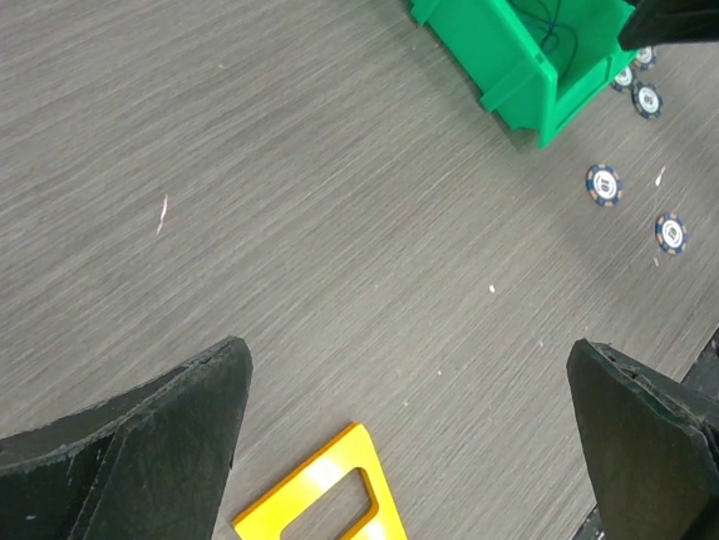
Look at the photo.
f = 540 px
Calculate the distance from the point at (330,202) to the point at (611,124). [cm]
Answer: 29.6 cm
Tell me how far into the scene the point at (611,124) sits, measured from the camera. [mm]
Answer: 497 mm
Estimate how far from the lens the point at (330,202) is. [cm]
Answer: 39.5 cm
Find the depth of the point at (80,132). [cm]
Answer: 35.4 cm
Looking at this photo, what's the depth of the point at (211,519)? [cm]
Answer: 12.3 cm
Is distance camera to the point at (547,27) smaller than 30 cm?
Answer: no
